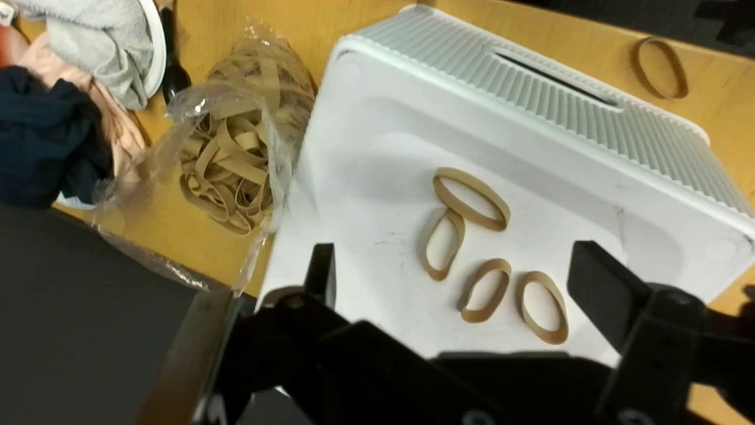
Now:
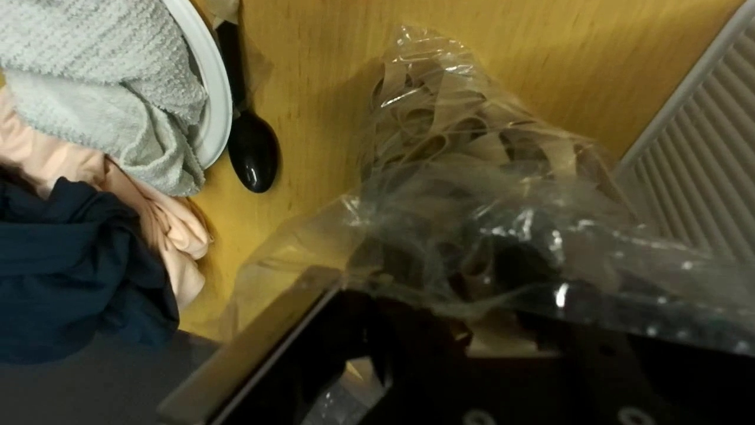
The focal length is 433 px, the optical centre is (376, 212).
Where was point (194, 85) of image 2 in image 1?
[144, 39]
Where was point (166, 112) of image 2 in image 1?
[127, 51]
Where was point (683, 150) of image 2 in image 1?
hidden
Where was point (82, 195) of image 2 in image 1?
[69, 88]
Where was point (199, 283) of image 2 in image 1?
[134, 180]
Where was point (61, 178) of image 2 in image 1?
[61, 78]
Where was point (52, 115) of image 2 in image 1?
[65, 46]
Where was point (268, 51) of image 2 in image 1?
[188, 27]
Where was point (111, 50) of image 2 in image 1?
[101, 9]
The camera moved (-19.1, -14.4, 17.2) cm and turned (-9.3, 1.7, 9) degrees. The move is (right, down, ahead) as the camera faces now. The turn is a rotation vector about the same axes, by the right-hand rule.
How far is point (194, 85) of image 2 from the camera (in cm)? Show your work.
Same point in image 1: (144, 39)
Lens distortion: small
Without the rotation = (144, 39) rotated by (9.3, -1.7, -9) degrees = (76, -8)
Parallax in x = 76 - 194 = -118 px
Pixels from centre = 76 - 376 = -300 px
Depth = (focal length * move right - pixels from centre * move ahead) / parallax = (433 * (-19.1) - (-300) * 17.2) / (-118) = (-8270.3 - (-5160)) / (-118) = -3110.3 / (-118) = 26.4 cm
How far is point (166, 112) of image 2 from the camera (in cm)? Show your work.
Same point in image 1: (127, 51)
Lens distortion: small
Without the rotation = (127, 51) rotated by (9.3, -1.7, -9) degrees = (61, 9)
Parallax in x = 61 - 166 = -105 px
Pixels from centre = 61 - 376 = -315 px
Depth = (focal length * move right - pixels from centre * move ahead) / parallax = (433 * (-19.1) - (-315) * 17.2) / (-105) = (-8270.3 - (-5418)) / (-105) = -2852.3 / (-105) = 27.2 cm
